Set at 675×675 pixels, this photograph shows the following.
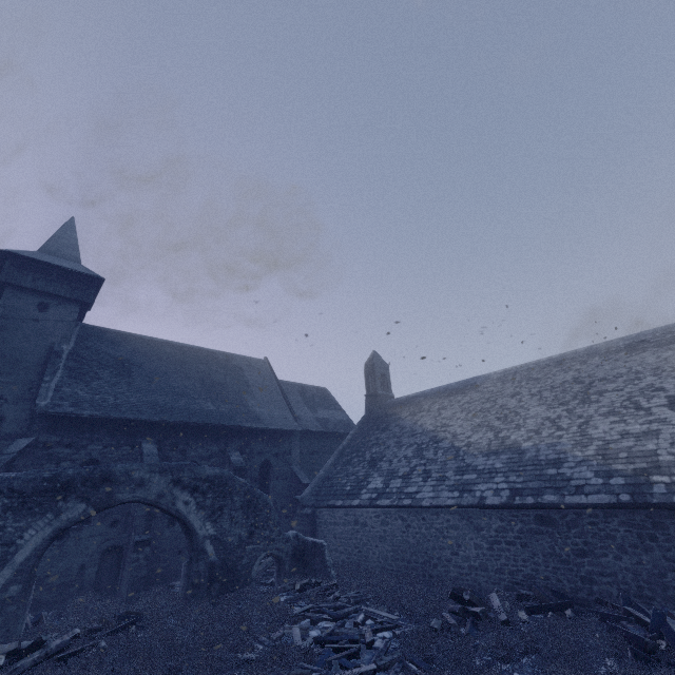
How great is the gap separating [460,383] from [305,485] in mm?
11058

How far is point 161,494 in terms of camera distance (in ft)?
40.1

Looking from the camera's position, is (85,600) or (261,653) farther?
(85,600)

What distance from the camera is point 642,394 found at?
11844mm

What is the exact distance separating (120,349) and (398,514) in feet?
57.4

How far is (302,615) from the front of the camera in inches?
408

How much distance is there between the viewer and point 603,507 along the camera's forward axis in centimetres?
934

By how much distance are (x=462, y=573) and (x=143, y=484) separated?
11.7 meters

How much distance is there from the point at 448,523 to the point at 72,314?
68.8 ft

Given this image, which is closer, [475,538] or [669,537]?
[669,537]

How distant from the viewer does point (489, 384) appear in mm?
18438

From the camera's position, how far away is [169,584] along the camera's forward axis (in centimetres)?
1495

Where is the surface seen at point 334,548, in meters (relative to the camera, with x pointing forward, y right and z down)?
(16.50, -0.13, 10.34)

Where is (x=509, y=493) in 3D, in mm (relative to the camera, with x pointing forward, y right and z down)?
(11445, 5848, 5276)

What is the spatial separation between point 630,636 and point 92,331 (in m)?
24.9

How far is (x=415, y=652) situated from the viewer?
748 cm

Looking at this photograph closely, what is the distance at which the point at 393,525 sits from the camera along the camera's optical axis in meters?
14.4

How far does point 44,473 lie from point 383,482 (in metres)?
13.0

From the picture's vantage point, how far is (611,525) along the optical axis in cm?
927

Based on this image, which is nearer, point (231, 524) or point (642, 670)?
point (642, 670)

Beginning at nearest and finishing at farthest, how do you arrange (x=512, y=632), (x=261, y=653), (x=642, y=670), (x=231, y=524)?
(x=642, y=670) < (x=261, y=653) < (x=512, y=632) < (x=231, y=524)

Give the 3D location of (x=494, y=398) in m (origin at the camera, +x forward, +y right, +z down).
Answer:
(16.97, 7.87, 3.05)

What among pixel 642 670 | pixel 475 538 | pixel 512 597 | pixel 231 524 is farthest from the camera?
pixel 231 524
